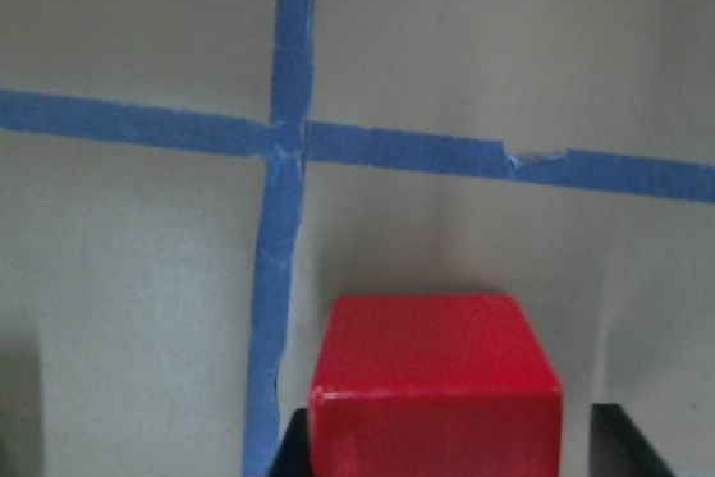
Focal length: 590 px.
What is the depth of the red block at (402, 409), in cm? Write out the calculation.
Actual span ≈ 4.8 cm
Endpoints: (308, 409), (560, 409)
Span in the image = 560 - 308 = 252 px
Depth = focal length × actual span / span in the image = 590 × 4.8 / 252 = 11.2 cm
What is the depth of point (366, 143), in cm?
15.1
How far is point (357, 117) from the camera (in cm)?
15.0
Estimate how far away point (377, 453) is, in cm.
11.4
